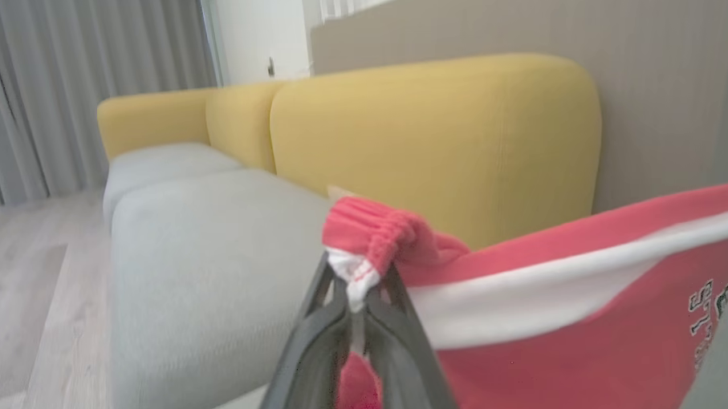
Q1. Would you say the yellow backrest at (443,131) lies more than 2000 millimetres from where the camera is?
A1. nope

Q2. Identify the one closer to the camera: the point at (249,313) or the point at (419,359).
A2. the point at (419,359)

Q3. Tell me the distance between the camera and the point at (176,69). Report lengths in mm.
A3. approx. 3203 millimetres

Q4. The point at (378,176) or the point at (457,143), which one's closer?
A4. the point at (457,143)

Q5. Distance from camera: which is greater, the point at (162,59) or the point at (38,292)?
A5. the point at (162,59)

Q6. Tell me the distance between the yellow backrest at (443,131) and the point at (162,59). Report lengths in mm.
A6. approx. 3158 millimetres

